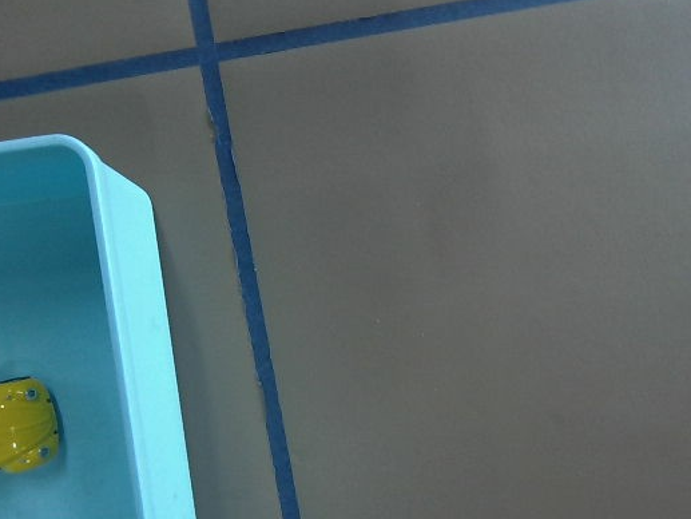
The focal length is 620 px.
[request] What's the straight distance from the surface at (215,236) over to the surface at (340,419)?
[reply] Between the surface at (215,236) and the surface at (340,419), the distance is 12.5 cm.
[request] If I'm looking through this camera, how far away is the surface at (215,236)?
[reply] The z-distance from the camera to the surface at (215,236) is 34.6 cm.
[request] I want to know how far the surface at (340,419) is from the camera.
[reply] The camera sees the surface at (340,419) at a depth of 34.8 cm.
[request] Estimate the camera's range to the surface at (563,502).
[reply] The surface at (563,502) has a depth from the camera of 34.9 cm.
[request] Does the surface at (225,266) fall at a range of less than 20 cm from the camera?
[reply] Nope
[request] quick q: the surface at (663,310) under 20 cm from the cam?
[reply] Nope
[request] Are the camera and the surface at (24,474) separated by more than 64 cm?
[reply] Nope
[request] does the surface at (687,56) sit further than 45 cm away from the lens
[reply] Nope
